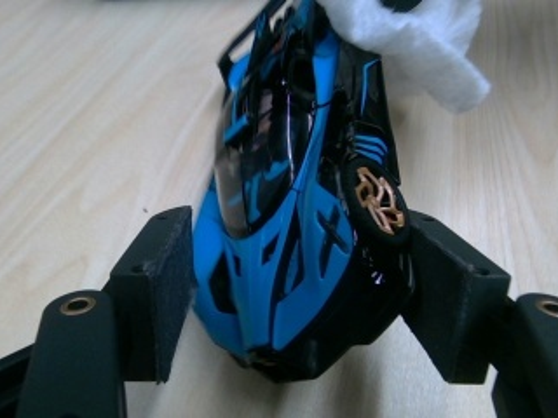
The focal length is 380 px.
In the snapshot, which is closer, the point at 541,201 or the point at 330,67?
the point at 330,67

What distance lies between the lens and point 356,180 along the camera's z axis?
0.08 m

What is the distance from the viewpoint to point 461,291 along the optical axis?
0.07 metres

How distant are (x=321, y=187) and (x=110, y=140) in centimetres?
13.6

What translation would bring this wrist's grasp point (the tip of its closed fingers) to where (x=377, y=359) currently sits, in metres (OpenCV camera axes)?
(0.028, 0.039, 0.005)

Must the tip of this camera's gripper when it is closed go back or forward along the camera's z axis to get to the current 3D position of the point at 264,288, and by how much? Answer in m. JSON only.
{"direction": "back", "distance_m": 0.032}

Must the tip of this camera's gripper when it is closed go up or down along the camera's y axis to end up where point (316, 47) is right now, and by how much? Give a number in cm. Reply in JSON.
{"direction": "up", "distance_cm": 4.9}

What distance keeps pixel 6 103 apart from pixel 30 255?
108mm

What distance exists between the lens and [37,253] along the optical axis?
142 mm

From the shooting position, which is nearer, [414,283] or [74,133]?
[414,283]

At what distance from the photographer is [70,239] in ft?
0.48

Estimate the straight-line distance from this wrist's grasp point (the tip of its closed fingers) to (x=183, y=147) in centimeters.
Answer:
8.6

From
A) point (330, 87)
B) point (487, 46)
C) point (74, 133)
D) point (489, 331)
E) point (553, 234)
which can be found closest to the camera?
point (489, 331)

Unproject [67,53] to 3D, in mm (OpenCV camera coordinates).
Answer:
(-131, -97, 226)

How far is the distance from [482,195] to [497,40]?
0.12 m

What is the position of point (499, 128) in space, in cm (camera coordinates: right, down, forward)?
(10.1, -3.7, 17.9)

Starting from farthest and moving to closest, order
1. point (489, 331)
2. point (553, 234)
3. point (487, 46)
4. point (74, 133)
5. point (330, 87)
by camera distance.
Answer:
point (487, 46) > point (74, 133) > point (553, 234) > point (330, 87) > point (489, 331)

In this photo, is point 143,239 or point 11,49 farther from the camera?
point 11,49

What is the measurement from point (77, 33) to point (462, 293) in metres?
0.27

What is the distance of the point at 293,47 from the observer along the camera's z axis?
101 mm

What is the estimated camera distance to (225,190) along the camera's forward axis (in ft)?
0.32

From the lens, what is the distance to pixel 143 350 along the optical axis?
0.229 feet

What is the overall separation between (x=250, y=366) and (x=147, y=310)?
0.098 ft

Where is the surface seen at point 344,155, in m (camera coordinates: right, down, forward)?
(0.014, -0.012, 0.085)

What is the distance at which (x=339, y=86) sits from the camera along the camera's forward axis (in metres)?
0.09

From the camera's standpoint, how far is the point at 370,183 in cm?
8.2

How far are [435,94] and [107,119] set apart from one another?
6.00 inches
